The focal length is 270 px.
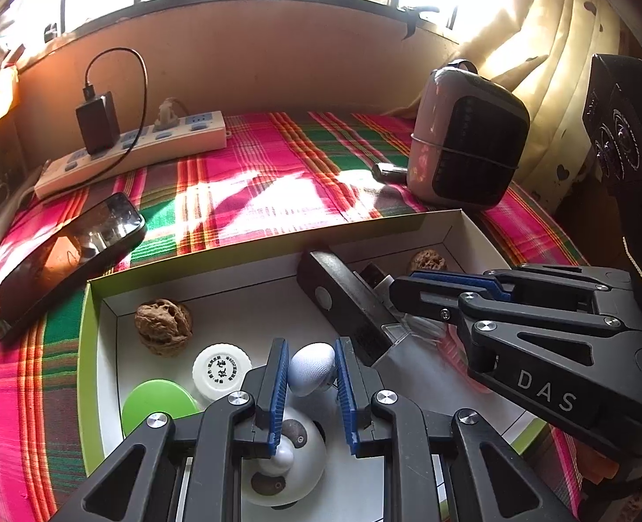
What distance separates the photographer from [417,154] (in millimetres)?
213

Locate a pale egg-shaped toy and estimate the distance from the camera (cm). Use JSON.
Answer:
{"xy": [310, 367], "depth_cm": 10.1}

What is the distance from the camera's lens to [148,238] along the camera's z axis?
168mm

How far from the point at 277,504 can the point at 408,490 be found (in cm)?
6.6

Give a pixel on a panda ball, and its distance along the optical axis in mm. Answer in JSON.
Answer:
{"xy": [283, 466], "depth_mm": 77}

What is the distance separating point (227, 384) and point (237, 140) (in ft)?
0.914

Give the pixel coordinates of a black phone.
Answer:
[69, 255]

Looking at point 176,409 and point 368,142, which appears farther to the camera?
point 368,142

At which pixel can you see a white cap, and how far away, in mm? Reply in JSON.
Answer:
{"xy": [221, 370], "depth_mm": 101}

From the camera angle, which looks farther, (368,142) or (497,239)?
(368,142)

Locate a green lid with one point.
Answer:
(156, 406)

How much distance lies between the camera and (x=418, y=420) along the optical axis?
6.5 cm

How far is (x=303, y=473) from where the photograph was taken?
3.16 inches

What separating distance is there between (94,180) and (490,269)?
0.384 meters

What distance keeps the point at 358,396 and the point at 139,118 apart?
0.466m

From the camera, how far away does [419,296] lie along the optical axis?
121mm

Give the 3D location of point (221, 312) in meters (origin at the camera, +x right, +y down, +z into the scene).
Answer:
(-0.054, 0.027, 0.138)

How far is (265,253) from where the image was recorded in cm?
13.8

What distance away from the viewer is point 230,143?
28.2cm

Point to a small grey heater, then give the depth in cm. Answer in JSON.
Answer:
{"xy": [468, 137], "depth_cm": 18.2}

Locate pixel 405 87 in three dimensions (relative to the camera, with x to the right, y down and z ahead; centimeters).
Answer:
(16.1, -32.8, 41.4)

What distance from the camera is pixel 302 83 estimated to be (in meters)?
0.374

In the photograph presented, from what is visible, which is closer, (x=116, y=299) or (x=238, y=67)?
(x=116, y=299)
